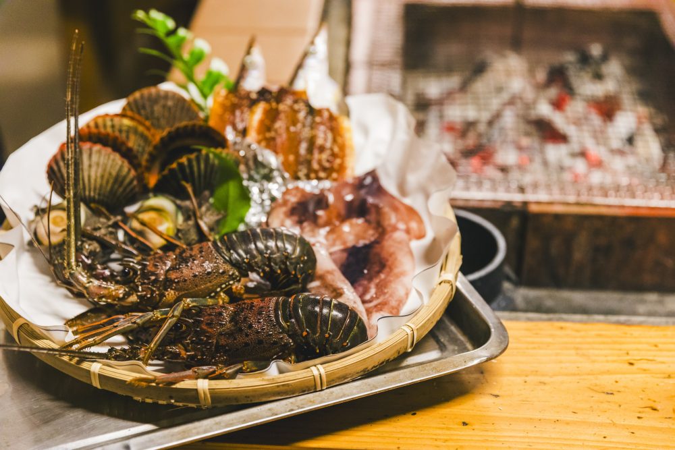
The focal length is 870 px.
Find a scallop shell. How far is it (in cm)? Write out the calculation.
Location: (98, 176)
Edge pixels: (49, 161), (141, 190)
Apparent size = √((141 - 49)² + (190 - 161)²) = 96 px
Actual size ≈ 7.2 cm
Distance from the camera = focal length · actual size / apparent size = 870 · 7.2 / 96 = 65.2 cm
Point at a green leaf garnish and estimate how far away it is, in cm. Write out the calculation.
Location: (186, 58)
Edge pixels: (139, 9), (214, 90)
Apparent size = √((214 - 139)² + (90 - 9)²) = 110 px
Actual size ≈ 10.2 cm
Distance from the camera = focal length · actual size / apparent size = 870 · 10.2 / 110 = 80.7 cm
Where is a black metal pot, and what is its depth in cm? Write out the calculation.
Location: (482, 254)
Edge pixels: (471, 212), (493, 300)
Apparent size = √((493 - 471)² + (300 - 212)²) = 91 px
Actual size ≈ 7.7 cm
Distance from the camera = focal length · actual size / apparent size = 870 · 7.7 / 91 = 73.6 cm
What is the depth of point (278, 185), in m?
0.703
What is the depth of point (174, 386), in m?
0.524
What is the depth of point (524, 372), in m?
0.576
